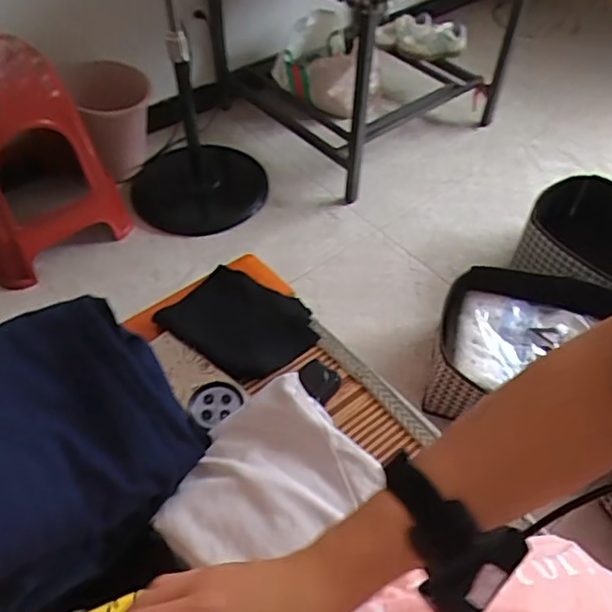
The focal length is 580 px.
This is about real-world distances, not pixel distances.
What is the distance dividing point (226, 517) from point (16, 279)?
1.339 meters

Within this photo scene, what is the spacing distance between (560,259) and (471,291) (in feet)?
0.748

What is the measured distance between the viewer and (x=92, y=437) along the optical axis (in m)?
0.459

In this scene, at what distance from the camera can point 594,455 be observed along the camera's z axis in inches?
12.56

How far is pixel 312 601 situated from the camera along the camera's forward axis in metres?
0.296

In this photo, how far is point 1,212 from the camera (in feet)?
4.806

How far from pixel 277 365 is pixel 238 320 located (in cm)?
8.9

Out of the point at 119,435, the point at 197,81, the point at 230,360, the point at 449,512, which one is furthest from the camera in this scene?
the point at 197,81

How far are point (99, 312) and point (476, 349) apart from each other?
0.875 m

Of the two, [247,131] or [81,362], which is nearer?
[81,362]

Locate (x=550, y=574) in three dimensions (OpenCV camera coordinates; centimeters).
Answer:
(21.3, 23.4, 50.6)

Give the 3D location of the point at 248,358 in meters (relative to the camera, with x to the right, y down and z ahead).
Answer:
(-0.075, 0.069, 0.761)

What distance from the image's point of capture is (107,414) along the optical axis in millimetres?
468

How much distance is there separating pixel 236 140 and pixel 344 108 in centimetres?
40.0

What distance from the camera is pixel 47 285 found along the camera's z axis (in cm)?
161.2

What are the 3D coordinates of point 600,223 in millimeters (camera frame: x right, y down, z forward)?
(755, -213, 1490)

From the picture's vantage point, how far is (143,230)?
5.687 ft

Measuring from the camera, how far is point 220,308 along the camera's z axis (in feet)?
2.630

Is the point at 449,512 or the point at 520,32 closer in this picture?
the point at 449,512

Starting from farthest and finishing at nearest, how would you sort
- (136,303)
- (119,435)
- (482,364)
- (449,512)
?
(136,303) > (482,364) > (119,435) > (449,512)

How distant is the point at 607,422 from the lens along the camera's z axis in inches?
12.28

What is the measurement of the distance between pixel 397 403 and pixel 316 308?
777 millimetres
